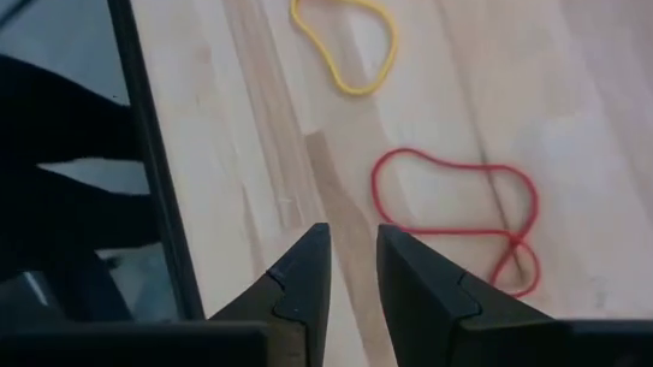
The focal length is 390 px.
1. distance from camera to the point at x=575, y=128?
0.163 m
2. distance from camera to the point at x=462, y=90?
0.181 m
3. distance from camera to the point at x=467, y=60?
0.180 m
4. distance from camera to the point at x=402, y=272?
0.083 m
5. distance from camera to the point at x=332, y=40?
0.207 m
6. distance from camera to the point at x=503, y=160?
0.174 m
